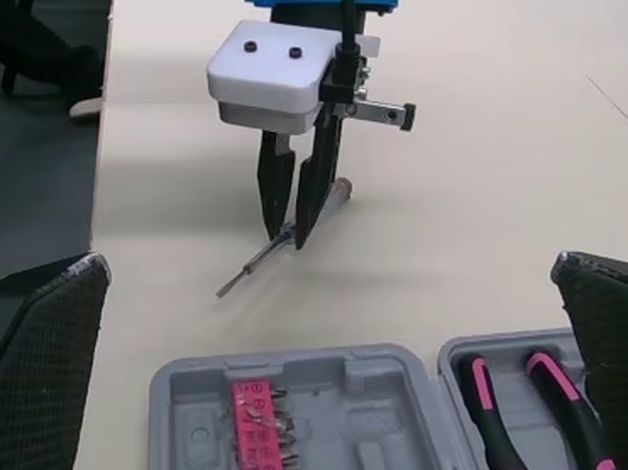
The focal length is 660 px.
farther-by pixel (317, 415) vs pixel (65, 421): 21 cm.
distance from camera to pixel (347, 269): 38 cm.
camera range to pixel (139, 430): 28 cm.
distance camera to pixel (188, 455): 27 cm.
